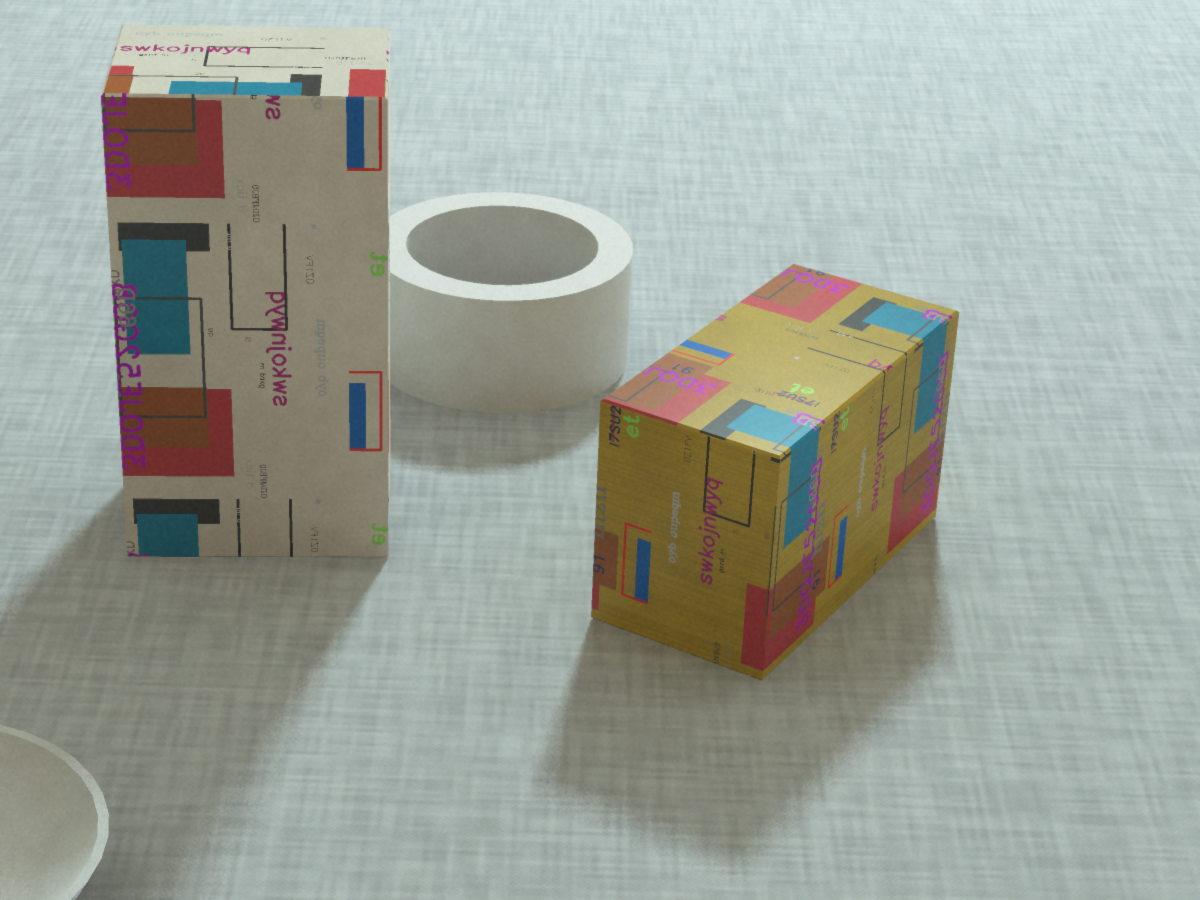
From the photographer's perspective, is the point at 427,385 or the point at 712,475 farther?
the point at 427,385

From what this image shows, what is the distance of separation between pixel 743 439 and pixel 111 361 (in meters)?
0.321

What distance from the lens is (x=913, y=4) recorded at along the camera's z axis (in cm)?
144.5

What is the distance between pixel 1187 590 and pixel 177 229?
14.49 inches

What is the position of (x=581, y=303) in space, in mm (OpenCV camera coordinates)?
(-7, -56, 994)

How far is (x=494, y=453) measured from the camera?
0.976 meters

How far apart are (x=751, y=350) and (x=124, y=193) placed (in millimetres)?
212

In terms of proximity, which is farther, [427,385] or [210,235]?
[427,385]

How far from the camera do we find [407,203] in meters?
1.178

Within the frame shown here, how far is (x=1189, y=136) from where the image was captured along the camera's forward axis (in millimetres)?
1286

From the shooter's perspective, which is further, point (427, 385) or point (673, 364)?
point (427, 385)

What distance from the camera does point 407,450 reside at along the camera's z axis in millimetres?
976

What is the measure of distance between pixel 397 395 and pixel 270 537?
130 mm

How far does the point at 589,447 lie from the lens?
38.71 inches

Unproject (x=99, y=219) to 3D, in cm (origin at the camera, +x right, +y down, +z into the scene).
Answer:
(-22.1, -10.2, 115.0)

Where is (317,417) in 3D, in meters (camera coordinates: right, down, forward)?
(-0.095, -0.011, 0.879)

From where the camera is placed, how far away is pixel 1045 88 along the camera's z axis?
4.388 ft

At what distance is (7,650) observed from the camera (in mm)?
848

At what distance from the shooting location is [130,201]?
837mm

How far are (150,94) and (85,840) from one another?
239 millimetres

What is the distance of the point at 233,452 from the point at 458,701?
123 mm
